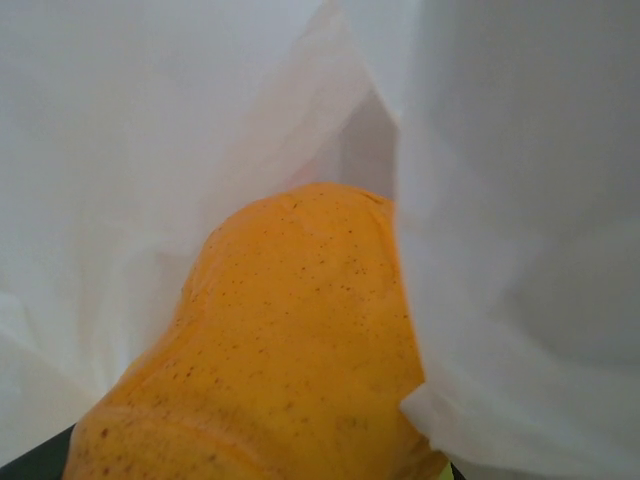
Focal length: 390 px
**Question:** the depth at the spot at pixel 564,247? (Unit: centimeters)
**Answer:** It's 16.3 cm away.

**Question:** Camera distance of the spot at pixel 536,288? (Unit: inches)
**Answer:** The depth is 6.4 in.

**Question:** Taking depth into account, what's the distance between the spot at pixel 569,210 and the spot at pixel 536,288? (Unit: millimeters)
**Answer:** Close to 36 mm.

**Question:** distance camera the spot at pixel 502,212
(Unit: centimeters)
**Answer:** The camera is 17.2 cm from the spot at pixel 502,212.

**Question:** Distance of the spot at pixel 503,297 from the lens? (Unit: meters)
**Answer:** It's roughly 0.163 m from the lens.

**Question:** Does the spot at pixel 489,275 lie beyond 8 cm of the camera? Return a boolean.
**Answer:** True

